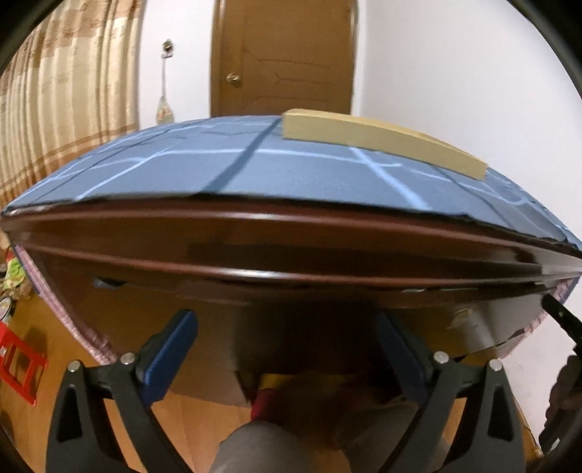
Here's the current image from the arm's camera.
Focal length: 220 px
Query: How far does the blue grid-patterned cloth at pixel x=291, y=164 lie from the point of view of this shot?
Result: 5.6 inches or so.
Query: Estimate the distance from the camera to the dark brown wooden desk at pixel x=291, y=233.
Result: Maybe 4.0 inches.
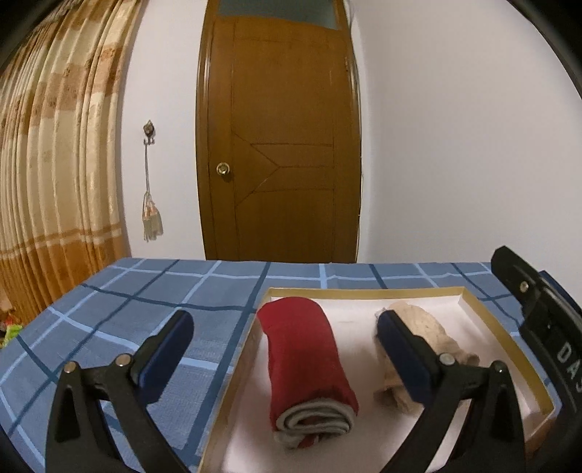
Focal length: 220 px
Query: How far does the rolled red underwear at pixel x=305, y=357 lie from the point of view of this shot?
Result: 6.1 inches or so.
Query: Estimate the distance from the camera to the brown door at pixel x=279, y=145.
Result: Maybe 40.6 inches.
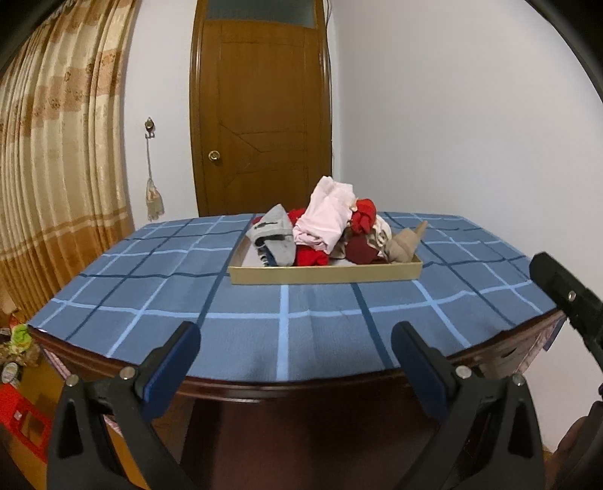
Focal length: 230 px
Query: How far does the shallow tan drawer at pixel x=324, y=274 lie from the point of view of this shot?
Result: 13.1 inches or so.
Query: Estimate the distance from the camera to the wooden door at pixel x=260, y=113.
Result: Maybe 46.1 inches.
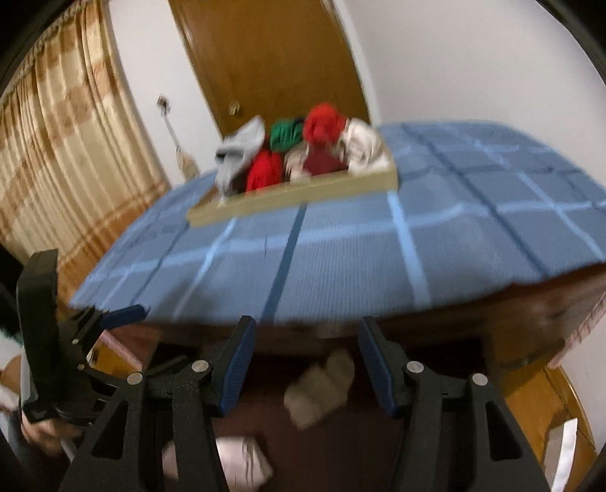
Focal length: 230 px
Query: How far does the shallow tan wooden tray at pixel x=303, y=197 lie from the point of view of this shot?
Result: 10.7 inches or so.
Query: Estimate the distance from the camera to the blue checked tabletop cover at pixel x=360, y=257.
Result: Maybe 7.3 inches.
